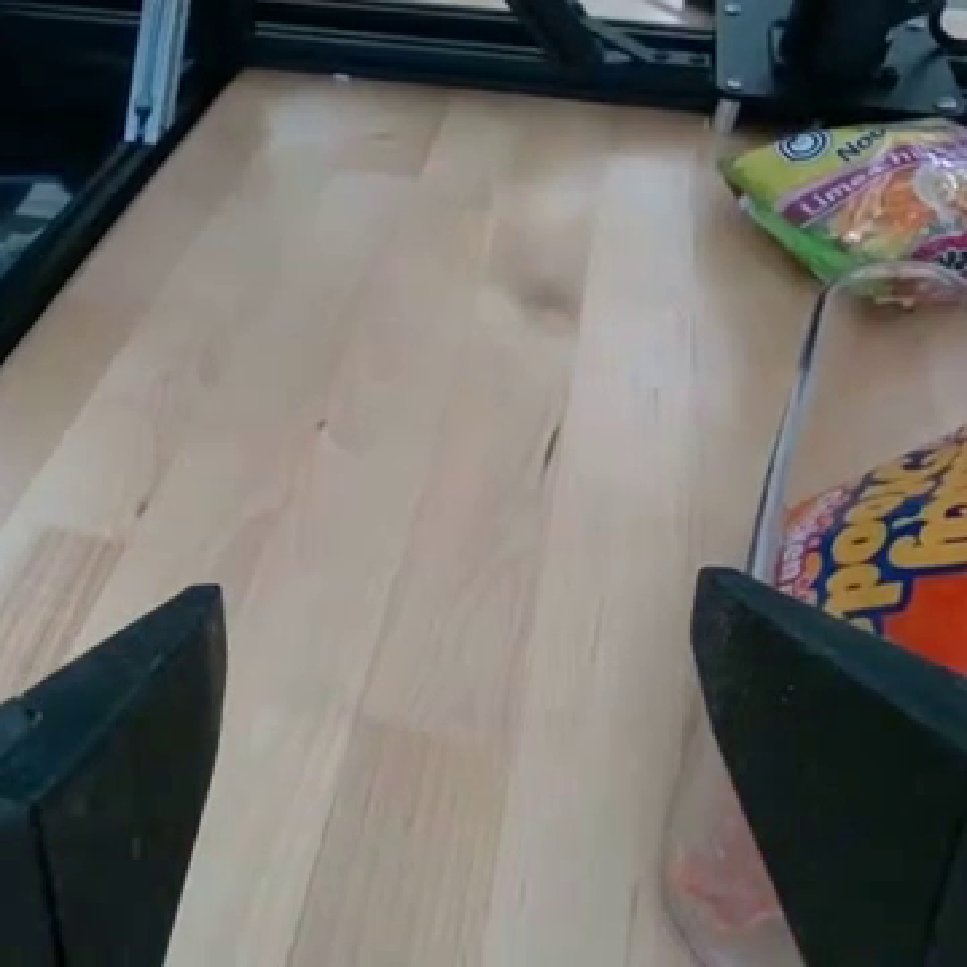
The distance from the fingertips to the yellow Maruchan packet at pixel <877, 192> is 36 cm.
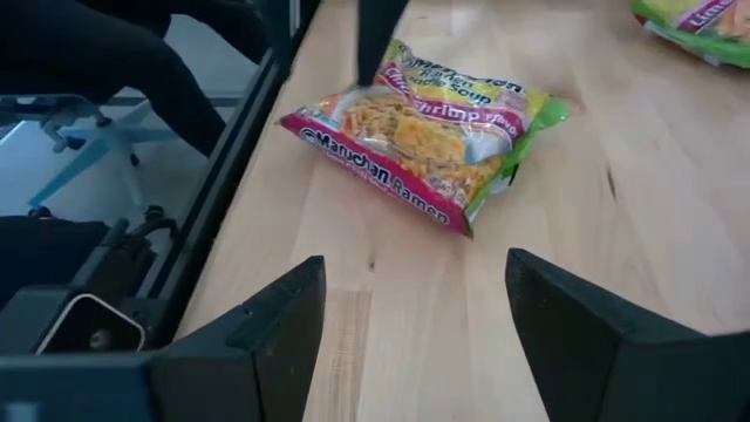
The distance from the fingertips to the green packet at pixel <704, 25> is 33 cm.
